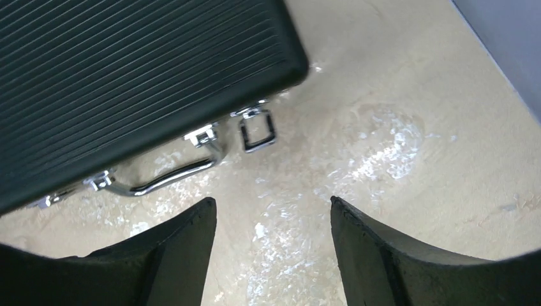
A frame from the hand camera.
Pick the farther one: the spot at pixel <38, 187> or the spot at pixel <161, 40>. the spot at pixel <38, 187>
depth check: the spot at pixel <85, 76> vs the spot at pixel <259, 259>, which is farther the spot at pixel <259, 259>
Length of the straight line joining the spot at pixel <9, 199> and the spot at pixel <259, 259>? about 213 millimetres
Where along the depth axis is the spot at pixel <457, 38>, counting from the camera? about 216 millimetres
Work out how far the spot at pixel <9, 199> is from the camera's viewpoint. about 211 millimetres
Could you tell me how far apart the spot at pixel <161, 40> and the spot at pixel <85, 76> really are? about 60 millimetres
